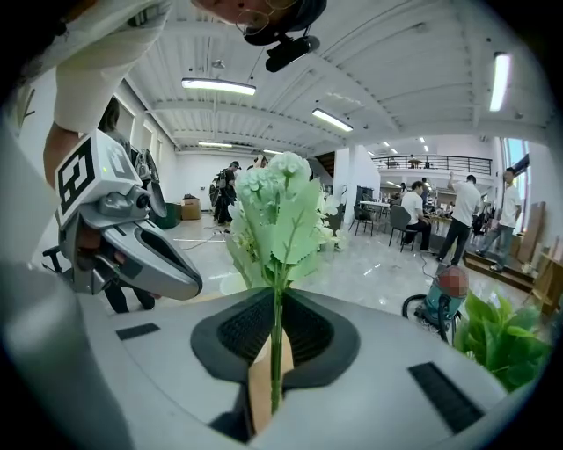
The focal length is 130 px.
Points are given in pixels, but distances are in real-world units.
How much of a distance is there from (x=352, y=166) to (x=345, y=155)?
0.952 metres

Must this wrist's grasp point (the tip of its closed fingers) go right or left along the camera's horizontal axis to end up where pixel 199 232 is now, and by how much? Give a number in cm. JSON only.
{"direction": "left", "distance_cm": 180.7}

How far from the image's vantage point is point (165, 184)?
3609mm

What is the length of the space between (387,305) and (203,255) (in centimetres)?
225.7

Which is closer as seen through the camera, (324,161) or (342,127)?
(342,127)

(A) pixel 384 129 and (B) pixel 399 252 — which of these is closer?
(B) pixel 399 252

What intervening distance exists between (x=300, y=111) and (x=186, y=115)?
2.948 m

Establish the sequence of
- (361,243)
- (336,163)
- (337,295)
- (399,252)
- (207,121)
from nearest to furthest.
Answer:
(337,295), (399,252), (361,243), (207,121), (336,163)

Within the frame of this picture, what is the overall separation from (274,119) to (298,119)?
66.0 centimetres

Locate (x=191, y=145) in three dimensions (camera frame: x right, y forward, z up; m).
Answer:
(-3.484, 4.228, 3.114)

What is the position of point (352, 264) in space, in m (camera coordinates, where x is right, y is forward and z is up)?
(0.963, 1.608, -0.541)

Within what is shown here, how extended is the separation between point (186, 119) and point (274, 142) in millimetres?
3029

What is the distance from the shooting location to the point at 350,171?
12.560ft

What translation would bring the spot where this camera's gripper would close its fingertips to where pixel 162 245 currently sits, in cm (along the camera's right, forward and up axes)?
(-13.1, 1.9, 2.8)

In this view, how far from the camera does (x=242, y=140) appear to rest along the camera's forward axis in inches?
162.96

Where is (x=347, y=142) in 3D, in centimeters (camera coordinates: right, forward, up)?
(222.4, 368.8, 267.4)

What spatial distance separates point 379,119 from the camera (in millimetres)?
2238

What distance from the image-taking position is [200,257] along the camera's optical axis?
1686mm

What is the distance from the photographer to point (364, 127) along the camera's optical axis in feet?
7.811

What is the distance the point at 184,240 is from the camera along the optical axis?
221.8 centimetres

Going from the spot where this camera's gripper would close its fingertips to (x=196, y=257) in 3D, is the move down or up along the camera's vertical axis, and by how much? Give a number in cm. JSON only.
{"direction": "down", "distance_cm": 41.4}

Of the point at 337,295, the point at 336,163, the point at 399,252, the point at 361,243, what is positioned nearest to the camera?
the point at 337,295

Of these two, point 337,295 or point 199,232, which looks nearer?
point 337,295

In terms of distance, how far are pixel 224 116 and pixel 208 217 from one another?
10.507 ft

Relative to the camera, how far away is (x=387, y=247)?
85.02 inches

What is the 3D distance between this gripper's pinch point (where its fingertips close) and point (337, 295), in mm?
1264

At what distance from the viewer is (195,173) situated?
456.2 cm
